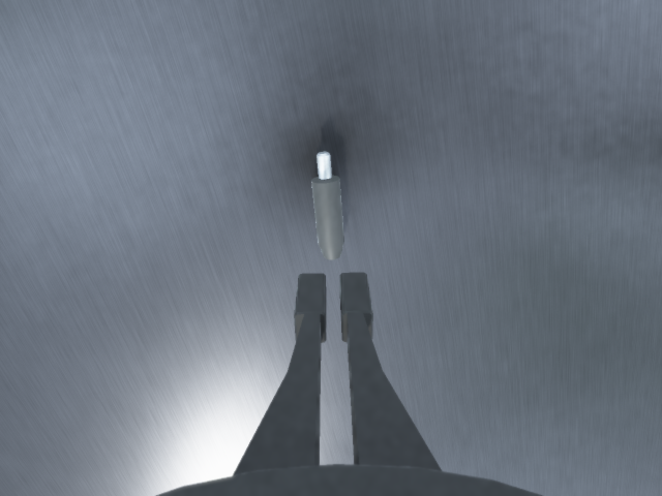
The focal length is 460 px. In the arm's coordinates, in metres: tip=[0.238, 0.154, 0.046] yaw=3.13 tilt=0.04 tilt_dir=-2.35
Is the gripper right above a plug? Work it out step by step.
Plug: pixel (328, 209)
Spot straight below the gripper: (328, 231)
Error right in the picture: about 0.000 m
Error up in the picture: about 0.010 m
Picture right, in the arm's axes = (cos(yaw), sin(yaw)) = (cos(3.13), sin(3.13)) = (-1.000, 0.012)
Picture up, in the arm's axes = (-sin(yaw), cos(yaw)) = (-0.012, -1.000)
Move = error right * picture right + error up * picture up = 0.000 * (-1.000, 0.012) + 0.010 * (-0.012, -1.000) = (0.000, -0.010) m
New position = tip + move = (0.238, 0.154) + (0.000, -0.010) = (0.238, 0.144) m
Distance to move = sqrt(0.000^2 + (-0.010)^2) = 0.010 m
Lined up (within 0.02 m)? 0.010 < 0.02, so yes
